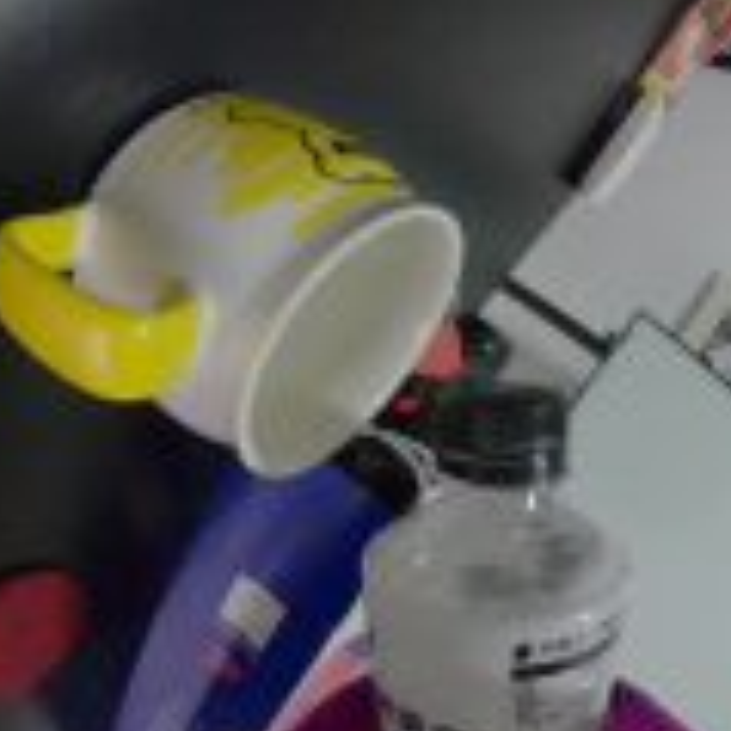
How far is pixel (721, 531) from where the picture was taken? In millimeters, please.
Around 651 mm
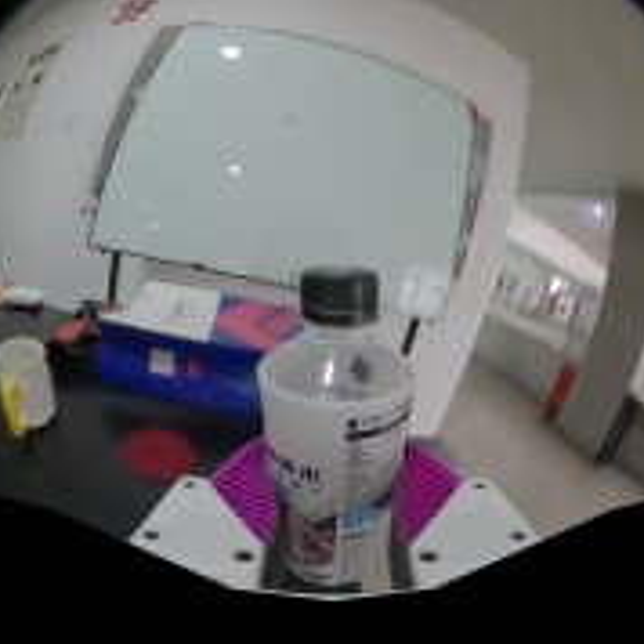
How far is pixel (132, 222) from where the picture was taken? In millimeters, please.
Around 802 mm
